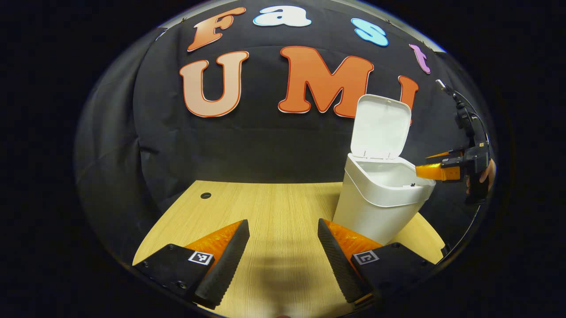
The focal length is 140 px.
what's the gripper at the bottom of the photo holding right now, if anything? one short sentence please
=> it isn't holding anything.
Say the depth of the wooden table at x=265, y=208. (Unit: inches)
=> 20.7 in
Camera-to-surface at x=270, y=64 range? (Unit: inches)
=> 15.3 in
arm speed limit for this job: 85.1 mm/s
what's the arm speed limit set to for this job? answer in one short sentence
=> the arm speed limit is 85.1 mm/s.
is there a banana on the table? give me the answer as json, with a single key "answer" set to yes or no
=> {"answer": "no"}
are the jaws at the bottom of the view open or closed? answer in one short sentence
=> the jaws are open.
